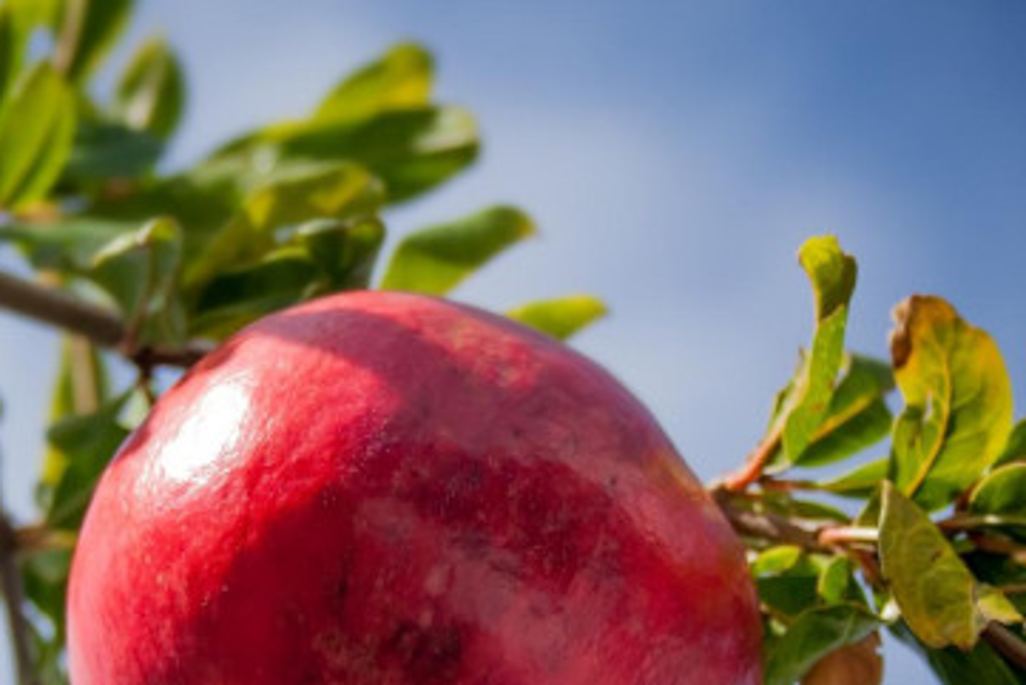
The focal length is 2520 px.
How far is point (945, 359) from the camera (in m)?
0.318
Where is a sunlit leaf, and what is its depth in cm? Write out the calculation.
Position in the image: (822, 345)
Endpoints: (794, 459), (837, 240)
Apparent span = √((837 - 794)² + (459 - 240)²) = 223 px
True span ≈ 2.8 cm
Distance = focal length × true span / apparent span = 2520 × 2.8 / 223 = 31.6 cm
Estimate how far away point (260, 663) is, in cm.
28.2
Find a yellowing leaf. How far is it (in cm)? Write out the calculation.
Position in the image: (945, 402)
Endpoints: (942, 299), (950, 498)
Apparent span = √((950 - 942)² + (498 - 299)²) = 199 px
True span ≈ 2.5 cm
Distance = focal length × true span / apparent span = 2520 × 2.5 / 199 = 31.7 cm
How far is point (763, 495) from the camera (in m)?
0.335
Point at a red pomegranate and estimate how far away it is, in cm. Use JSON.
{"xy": [410, 646], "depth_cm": 28.0}
